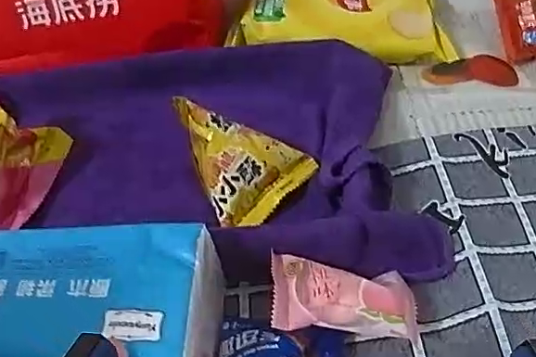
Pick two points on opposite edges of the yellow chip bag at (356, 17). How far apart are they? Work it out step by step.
Real size ≈ 16.3 cm
Endpoints: (245, 11), (438, 23)
Size in pixels = √((438 - 245)² + (23 - 11)²) = 193 px
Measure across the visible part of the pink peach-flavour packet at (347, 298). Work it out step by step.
Real size ≈ 6.7 cm
Endpoints: (273, 291), (415, 306)
Size in pixels = √((415 - 273)² + (306 - 291)²) = 143 px
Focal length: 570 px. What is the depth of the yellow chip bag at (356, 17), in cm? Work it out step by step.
Distance = focal length · real size / size in pixels = 570 · 16.3 / 193 = 48.1 cm
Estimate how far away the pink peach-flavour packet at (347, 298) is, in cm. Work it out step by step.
Distance = focal length · real size / size in pixels = 570 · 6.7 / 143 = 26.7 cm
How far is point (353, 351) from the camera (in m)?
0.28
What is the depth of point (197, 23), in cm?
43.7
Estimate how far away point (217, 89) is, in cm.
44.6
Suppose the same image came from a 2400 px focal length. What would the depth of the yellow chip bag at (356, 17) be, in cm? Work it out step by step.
Distance = focal length · real size / size in pixels = 2400 · 16.3 / 193 = 202.7 cm
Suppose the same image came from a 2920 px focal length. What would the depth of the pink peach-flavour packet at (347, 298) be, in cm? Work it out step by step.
Distance = focal length · real size / size in pixels = 2920 · 6.7 / 143 = 136.8 cm
